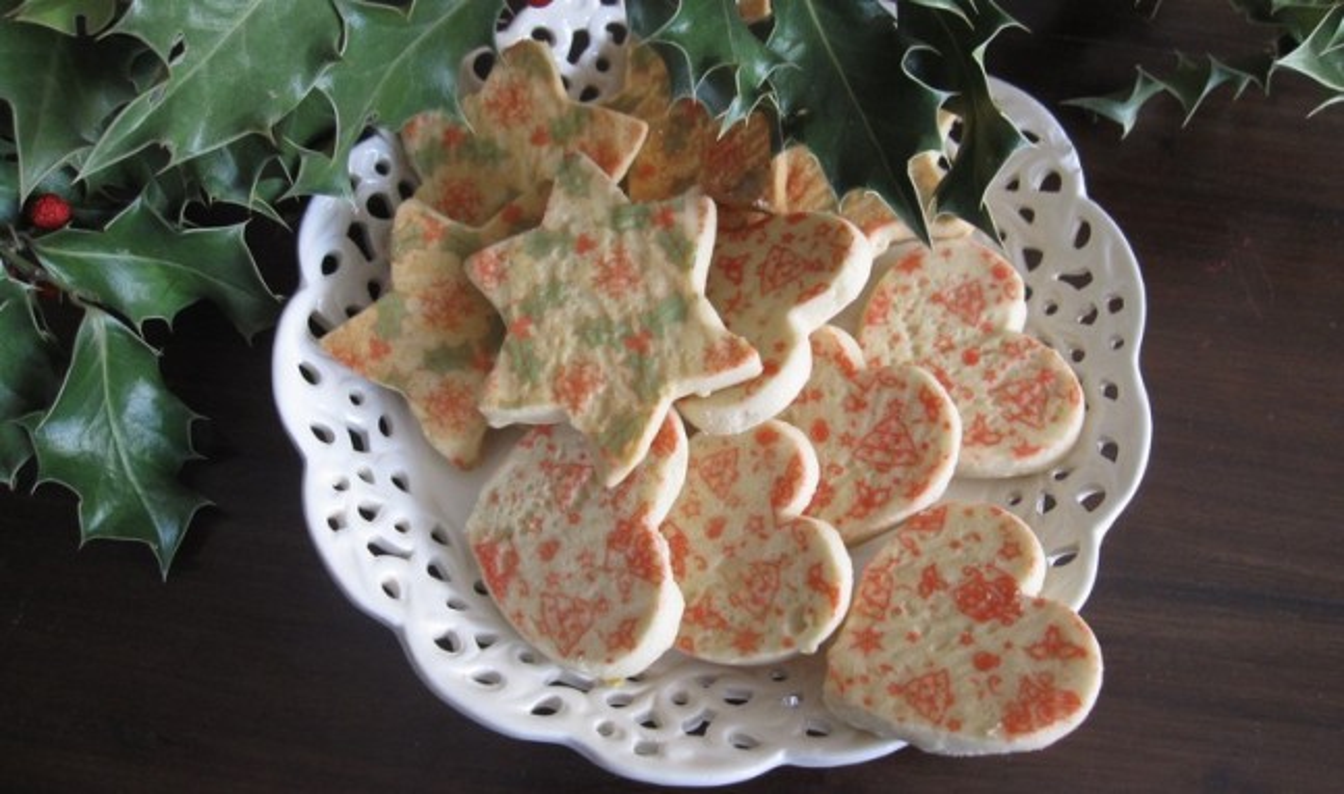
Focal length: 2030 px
The distance between the lens and point column 350, row 7 is 42 cm.
From the lens, the star-shaped cookie at column 605, row 314 is about 44 cm away.
Relative to the camera, point column 499, row 306 sits at a depth of 45 cm.
Looking through the camera, the holly leaf at column 119, row 441 is about 45 cm away.
The holly leaf at column 119, row 441 lies at a distance from the star-shaped cookie at column 605, row 314 of about 11 cm.
